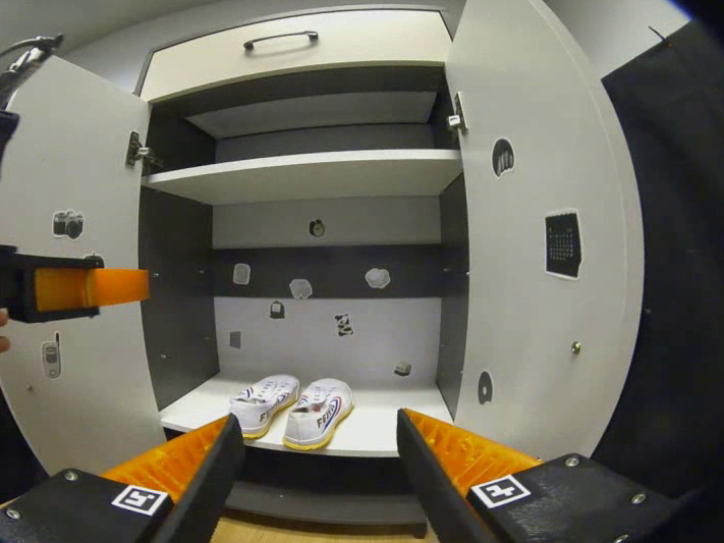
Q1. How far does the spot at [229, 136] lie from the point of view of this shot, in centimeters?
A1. 65.6

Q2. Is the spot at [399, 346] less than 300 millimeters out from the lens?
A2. no

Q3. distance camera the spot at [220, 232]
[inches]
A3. 27.8

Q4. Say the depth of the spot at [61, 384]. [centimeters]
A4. 24.1

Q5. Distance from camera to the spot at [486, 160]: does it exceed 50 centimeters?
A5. no

